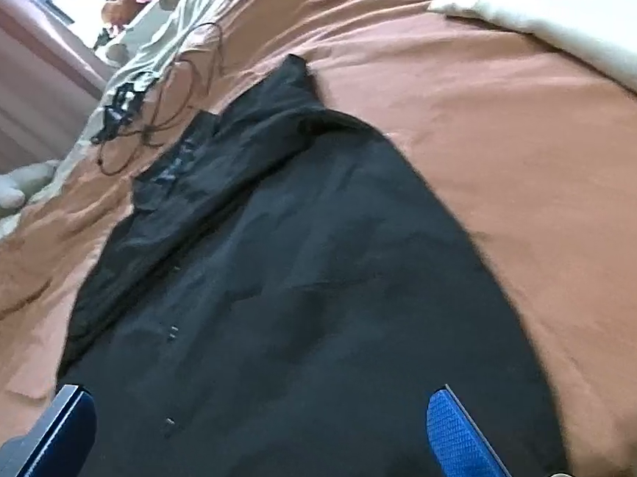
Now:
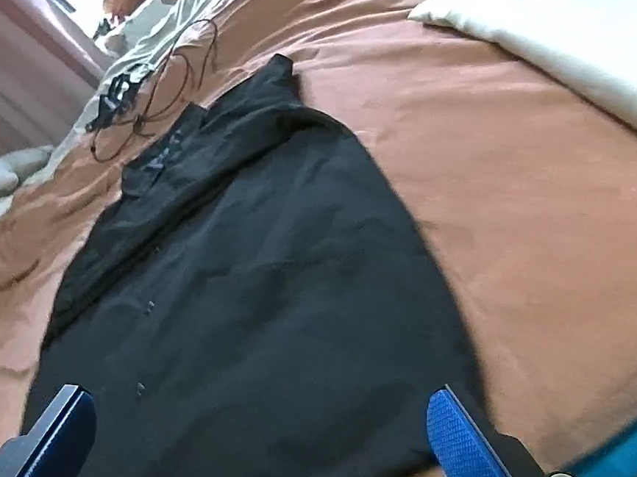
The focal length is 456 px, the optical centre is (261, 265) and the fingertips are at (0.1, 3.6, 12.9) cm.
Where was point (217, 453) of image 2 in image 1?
out of view
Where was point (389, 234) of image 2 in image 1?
[439, 248]
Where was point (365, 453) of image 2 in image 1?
out of view
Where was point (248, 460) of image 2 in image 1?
out of view
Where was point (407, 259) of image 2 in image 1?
[462, 276]
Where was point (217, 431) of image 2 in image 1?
[261, 476]
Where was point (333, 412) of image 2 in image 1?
[393, 454]
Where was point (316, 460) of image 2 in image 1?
out of view
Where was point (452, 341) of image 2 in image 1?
[521, 369]
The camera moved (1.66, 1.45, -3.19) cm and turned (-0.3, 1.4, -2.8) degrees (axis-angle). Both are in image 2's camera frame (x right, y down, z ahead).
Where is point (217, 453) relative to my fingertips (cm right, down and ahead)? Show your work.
In image 1: out of view, so can't triangulate
Estimated depth ≈ 27.6 cm
Right of the camera ≈ -2.9 cm
Down from the camera ≈ 12.1 cm
From the fingertips = (right, down, depth) − fingertips = (-2.9, 12.1, 27.6) − (0.1, 3.6, 12.9) = (-3.0, 8.5, 14.7) cm
Would the fingertips close on that exact spot? no
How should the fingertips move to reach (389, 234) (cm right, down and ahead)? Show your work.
In image 1: (439, 248)
Lens distortion: too large to triangulate
Estimated depth ≈ 30.0 cm
Right of the camera ≈ 8.7 cm
Down from the camera ≈ -2.1 cm
From the fingertips = (right, down, depth) − fingertips = (8.7, -2.1, 30.0) − (0.1, 3.6, 12.9) = (8.6, -5.7, 17.1) cm
Would the fingertips close on that exact spot? no
